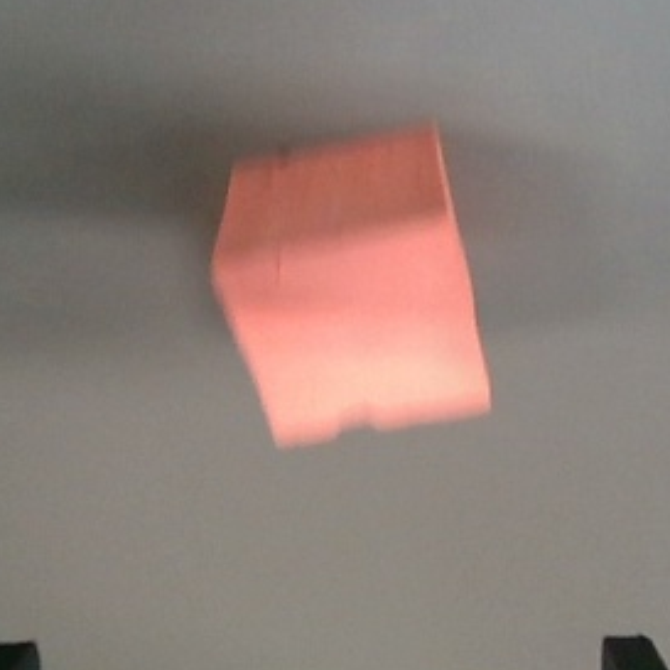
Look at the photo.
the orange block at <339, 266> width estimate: 62 millimeters
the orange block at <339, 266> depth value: 238 millimeters
